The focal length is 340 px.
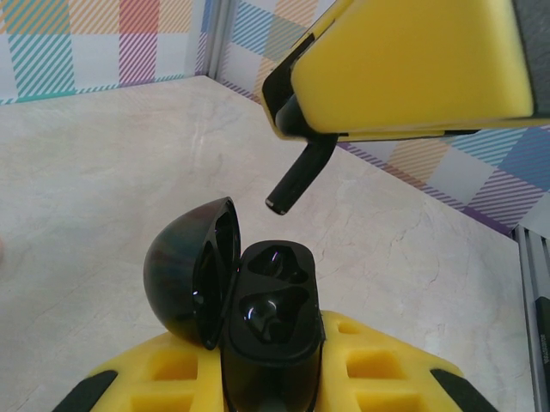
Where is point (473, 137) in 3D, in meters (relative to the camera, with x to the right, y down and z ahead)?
(0.369, -0.126, 0.609)

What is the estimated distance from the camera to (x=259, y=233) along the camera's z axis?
1.310 feet

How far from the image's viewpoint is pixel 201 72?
0.816 m

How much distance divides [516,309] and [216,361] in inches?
19.43

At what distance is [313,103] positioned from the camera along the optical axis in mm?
69

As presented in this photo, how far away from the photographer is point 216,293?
0.242 ft

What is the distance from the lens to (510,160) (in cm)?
59.3

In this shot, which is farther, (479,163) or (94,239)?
(479,163)

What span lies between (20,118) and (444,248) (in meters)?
0.613

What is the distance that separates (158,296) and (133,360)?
0.014 metres

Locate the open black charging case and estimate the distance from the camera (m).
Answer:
(271,318), 0.076 m

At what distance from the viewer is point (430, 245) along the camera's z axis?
0.485 metres

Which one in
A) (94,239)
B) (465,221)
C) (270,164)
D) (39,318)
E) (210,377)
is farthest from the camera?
(465,221)

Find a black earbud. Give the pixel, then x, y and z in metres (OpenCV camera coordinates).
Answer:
(297, 177), at (0.007, -0.007, 0.083)

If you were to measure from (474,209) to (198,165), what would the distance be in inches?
20.95

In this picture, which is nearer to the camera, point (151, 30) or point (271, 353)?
point (271, 353)

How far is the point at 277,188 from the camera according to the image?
8.4 cm

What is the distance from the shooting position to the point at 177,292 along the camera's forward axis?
0.061 meters

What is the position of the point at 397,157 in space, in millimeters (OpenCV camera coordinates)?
(261, -102, 691)
